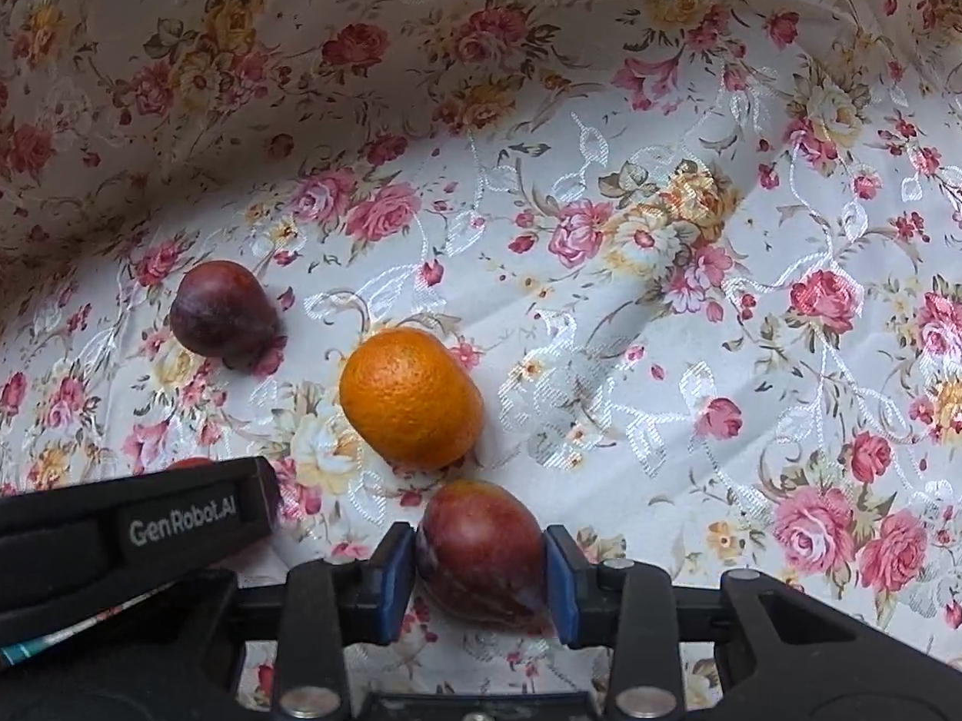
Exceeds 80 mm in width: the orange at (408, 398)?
nope

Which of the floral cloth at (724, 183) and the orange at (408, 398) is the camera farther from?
the floral cloth

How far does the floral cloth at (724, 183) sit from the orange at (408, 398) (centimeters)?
roughly 13.8 cm

